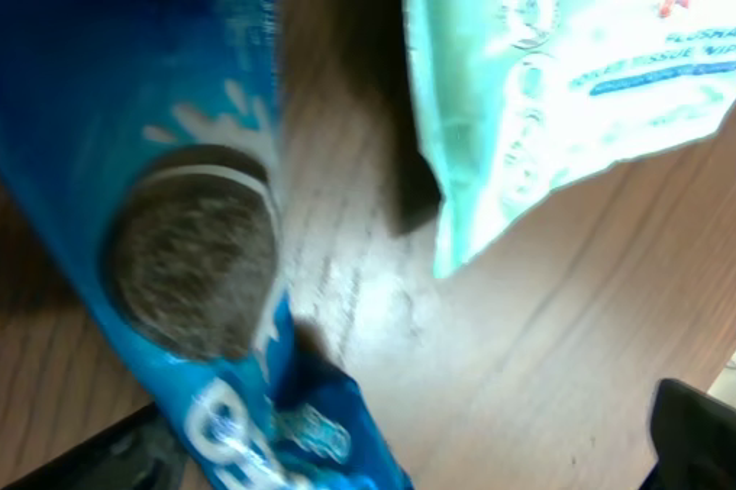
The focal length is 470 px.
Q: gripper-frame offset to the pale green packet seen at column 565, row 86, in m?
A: 0.040 m right, 0.062 m up, 0.053 m forward
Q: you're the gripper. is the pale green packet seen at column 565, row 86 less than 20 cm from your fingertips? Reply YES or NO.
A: YES
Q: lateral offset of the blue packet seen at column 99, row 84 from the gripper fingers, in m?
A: 0.043 m left
